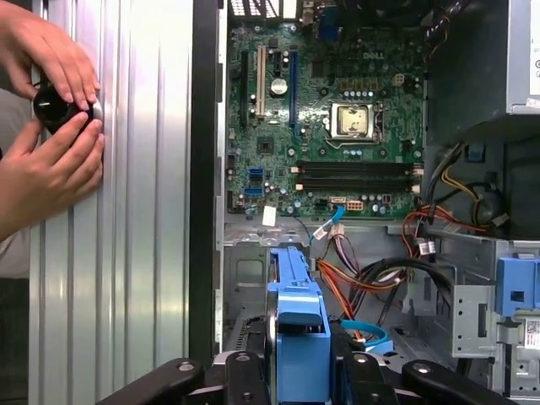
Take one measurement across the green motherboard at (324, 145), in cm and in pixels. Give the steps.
Physical size ~ 22.1 cm
Endpoints: (322, 217), (327, 41)
Size in the image = sqrt((327 - 322)**2 + (217 - 41)**2) = 176 px
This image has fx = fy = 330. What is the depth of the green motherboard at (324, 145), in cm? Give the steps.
Depth = focal length * physical size / size in the image = 330 * 22.1 / 176 = 41.4 cm
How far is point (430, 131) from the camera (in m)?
0.41
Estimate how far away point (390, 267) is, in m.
0.38
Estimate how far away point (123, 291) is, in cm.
44.3
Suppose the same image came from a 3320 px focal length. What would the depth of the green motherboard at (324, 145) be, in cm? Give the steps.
Depth = focal length * physical size / size in the image = 3320 * 22.1 / 176 = 416.9 cm
